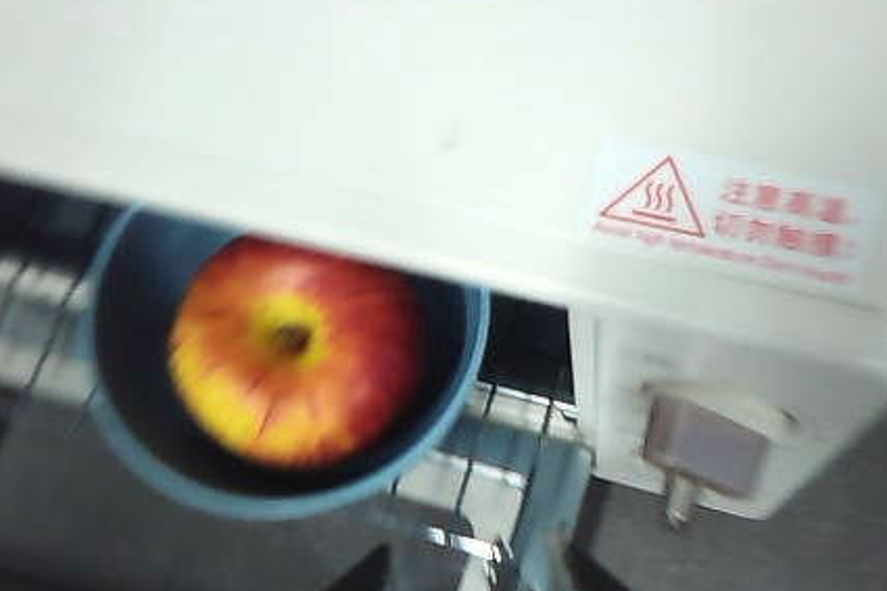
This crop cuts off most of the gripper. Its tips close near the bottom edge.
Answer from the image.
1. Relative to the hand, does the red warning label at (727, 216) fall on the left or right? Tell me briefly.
Going by the photo, right.
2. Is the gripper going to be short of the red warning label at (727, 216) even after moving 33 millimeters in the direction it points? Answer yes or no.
Yes.
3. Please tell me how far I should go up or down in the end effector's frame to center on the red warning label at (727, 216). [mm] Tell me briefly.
Looks like 37 millimeters up.
